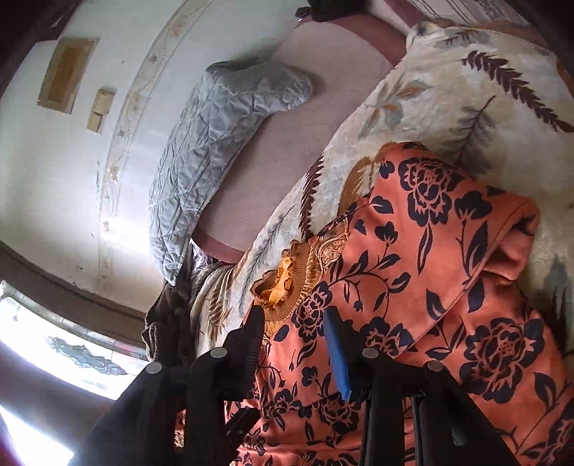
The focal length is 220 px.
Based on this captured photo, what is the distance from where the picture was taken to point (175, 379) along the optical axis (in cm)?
6.5

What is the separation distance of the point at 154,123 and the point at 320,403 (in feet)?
2.88

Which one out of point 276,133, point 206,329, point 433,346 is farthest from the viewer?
point 206,329

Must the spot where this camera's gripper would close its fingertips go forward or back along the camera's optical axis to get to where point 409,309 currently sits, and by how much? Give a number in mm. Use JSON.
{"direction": "forward", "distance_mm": 27}

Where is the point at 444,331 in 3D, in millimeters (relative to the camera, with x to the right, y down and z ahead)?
(114, 58, 128)

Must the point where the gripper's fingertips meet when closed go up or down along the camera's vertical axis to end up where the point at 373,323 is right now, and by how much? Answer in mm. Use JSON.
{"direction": "down", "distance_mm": 27}

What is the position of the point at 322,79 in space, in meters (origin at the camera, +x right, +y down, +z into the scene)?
(0.064, -0.353, 0.343)

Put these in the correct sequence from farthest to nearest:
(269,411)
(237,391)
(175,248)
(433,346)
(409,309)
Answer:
(175,248), (269,411), (409,309), (433,346), (237,391)

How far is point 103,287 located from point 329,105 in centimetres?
152.7

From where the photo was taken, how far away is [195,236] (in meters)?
0.60

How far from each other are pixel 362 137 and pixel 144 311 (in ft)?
4.74

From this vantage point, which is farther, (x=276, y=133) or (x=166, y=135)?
(x=166, y=135)

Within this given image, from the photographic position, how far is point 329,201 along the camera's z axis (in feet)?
1.10

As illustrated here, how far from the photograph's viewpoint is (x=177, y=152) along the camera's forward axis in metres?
0.44

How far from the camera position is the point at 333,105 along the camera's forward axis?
37.8 centimetres

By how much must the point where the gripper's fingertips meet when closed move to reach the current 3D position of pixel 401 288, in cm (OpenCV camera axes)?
(9.3, -0.6, 4.0)

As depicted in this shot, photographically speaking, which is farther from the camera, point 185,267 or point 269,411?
point 185,267

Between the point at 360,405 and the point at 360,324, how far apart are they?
0.08 meters

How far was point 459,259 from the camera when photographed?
0.404ft

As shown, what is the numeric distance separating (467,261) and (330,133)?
403 mm

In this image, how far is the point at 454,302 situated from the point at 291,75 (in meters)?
0.45

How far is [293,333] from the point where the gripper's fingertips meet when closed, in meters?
0.15

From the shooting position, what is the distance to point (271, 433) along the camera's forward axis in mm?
237

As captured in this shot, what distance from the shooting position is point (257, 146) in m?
0.43

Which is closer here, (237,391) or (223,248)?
(237,391)

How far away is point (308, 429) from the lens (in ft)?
0.65

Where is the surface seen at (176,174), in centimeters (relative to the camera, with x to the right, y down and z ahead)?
(-25.3, -17.4, 42.0)
